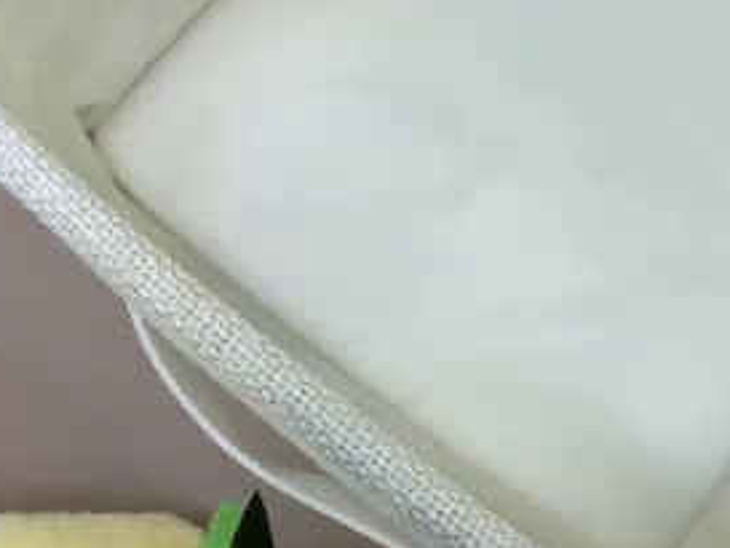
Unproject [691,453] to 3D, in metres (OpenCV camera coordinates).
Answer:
(0.090, 0.050, 0.256)

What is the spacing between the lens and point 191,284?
133mm

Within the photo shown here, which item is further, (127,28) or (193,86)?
(193,86)

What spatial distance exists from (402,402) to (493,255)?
0.156 feet

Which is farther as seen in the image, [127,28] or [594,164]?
[594,164]

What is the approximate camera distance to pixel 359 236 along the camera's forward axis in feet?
0.879

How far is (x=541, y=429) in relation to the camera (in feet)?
0.849

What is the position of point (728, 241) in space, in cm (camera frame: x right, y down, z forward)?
(10.4, -0.9, 26.5)

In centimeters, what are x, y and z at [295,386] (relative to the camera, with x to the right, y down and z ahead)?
(-1.0, 1.5, 13.2)

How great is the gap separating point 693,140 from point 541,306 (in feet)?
0.222

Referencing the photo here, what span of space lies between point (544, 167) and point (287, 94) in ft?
0.249

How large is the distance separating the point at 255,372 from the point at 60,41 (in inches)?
5.03

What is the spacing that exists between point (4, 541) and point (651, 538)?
16.8cm

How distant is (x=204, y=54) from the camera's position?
0.276 m

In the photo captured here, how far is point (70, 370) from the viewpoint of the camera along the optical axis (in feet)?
0.886

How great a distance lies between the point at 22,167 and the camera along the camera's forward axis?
131 mm

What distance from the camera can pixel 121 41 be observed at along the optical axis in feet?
0.822

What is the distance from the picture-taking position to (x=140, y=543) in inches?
8.11

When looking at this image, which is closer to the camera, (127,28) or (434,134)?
(127,28)

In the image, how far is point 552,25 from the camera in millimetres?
276

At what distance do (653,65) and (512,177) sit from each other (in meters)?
0.056
